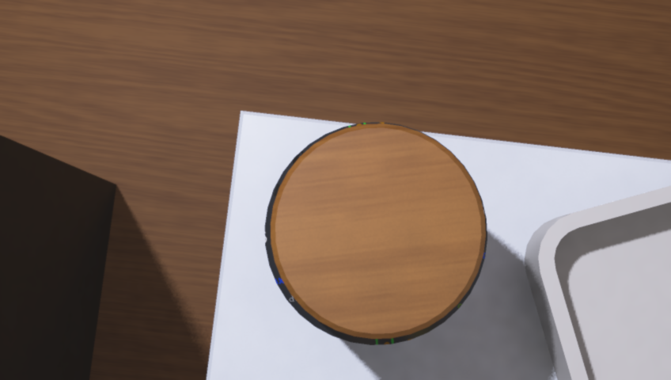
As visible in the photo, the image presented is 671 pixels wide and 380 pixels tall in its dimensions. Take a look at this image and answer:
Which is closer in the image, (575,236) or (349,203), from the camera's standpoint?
(349,203)

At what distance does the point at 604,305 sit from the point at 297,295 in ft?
0.652

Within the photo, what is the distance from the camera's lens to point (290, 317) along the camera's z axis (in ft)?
1.577

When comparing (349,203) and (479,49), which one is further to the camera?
(479,49)

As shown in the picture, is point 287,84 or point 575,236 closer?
point 575,236

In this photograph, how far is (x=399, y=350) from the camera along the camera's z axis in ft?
1.572

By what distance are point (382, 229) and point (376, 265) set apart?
0.014 meters

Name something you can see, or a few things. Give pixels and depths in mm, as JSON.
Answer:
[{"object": "jar", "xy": [376, 233], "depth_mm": 353}]

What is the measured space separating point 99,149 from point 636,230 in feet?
3.063

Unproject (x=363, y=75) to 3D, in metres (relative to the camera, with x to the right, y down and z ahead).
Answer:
(0.039, -0.158, 1.289)

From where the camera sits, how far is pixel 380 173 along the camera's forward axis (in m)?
0.355

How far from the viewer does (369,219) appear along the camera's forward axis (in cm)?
35.4

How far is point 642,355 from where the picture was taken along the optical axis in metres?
0.476

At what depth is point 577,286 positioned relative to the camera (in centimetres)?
47.9

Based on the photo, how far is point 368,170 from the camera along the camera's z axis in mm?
356

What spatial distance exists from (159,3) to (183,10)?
0.114 ft

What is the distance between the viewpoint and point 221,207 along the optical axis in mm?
1272

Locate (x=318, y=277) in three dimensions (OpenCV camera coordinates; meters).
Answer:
(-0.006, 0.033, 0.352)
